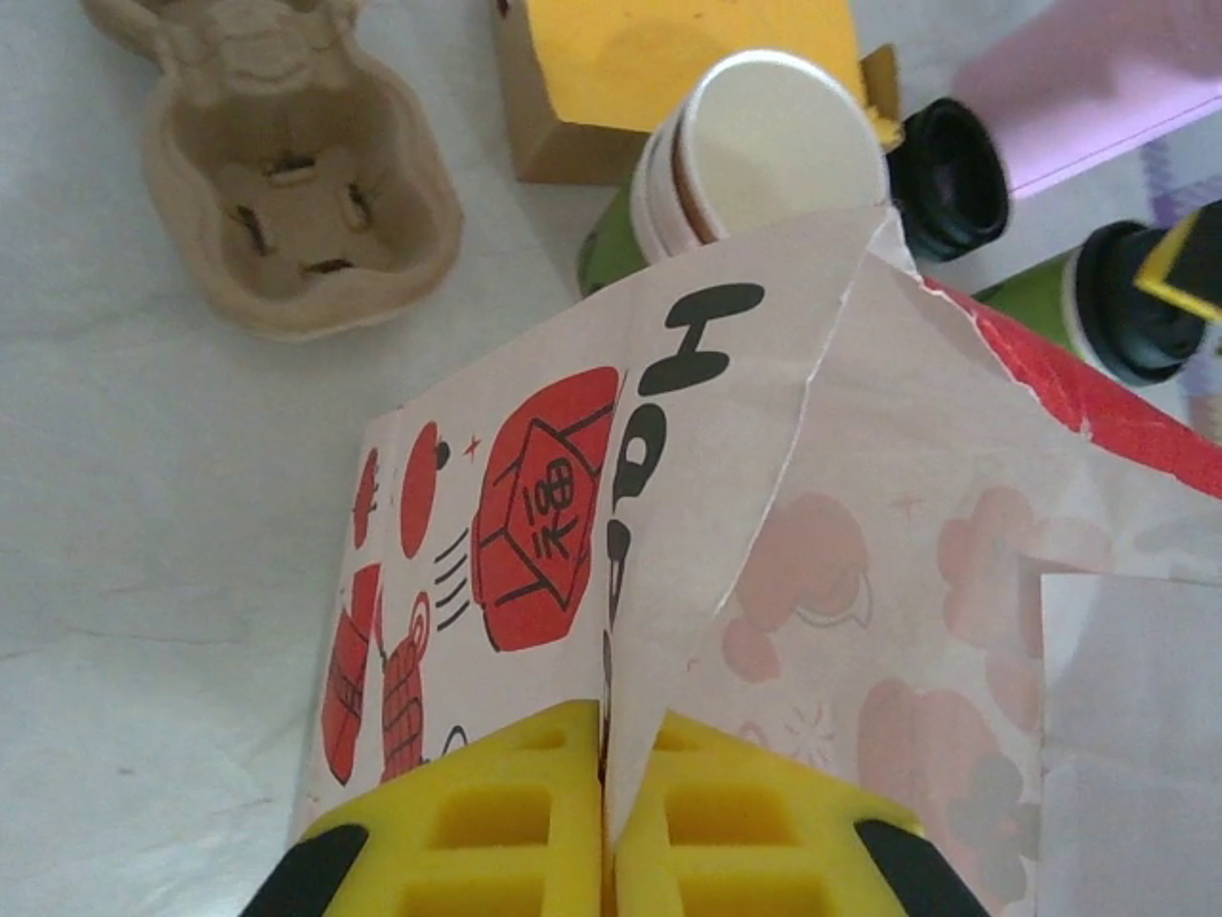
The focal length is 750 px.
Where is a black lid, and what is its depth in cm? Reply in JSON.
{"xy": [1142, 335], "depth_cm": 37.8}
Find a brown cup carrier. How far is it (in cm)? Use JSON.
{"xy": [298, 182], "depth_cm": 31.9}
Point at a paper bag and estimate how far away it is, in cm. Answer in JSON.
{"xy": [631, 511], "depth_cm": 8.7}
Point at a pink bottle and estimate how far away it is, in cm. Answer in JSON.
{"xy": [1096, 77], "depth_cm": 42.6}
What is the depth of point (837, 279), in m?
0.08
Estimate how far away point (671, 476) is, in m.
0.08
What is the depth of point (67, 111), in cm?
30.4
